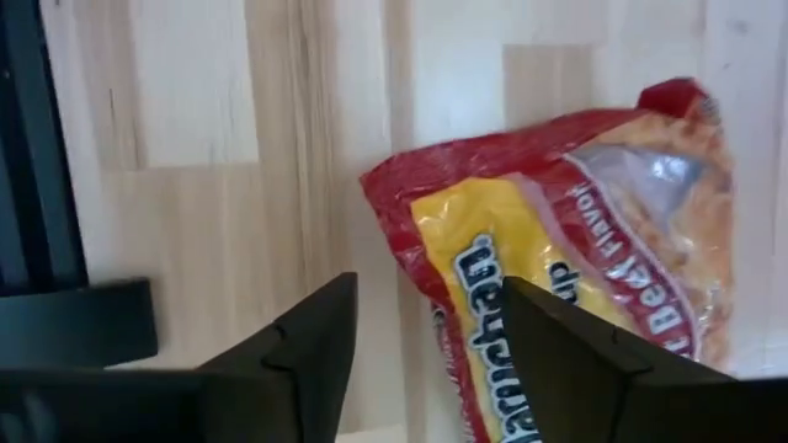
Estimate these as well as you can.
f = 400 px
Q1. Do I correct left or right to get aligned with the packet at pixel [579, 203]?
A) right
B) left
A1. A) right

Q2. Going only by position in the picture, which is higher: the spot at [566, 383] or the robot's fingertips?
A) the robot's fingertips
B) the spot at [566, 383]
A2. A) the robot's fingertips

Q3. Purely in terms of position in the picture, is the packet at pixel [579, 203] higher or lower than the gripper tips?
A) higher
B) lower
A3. A) higher

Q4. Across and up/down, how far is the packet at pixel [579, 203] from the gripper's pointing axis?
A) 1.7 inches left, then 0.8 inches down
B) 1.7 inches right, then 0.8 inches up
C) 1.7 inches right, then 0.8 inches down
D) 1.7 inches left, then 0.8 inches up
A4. B) 1.7 inches right, then 0.8 inches up

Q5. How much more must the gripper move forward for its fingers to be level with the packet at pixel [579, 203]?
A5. 0.5 inches

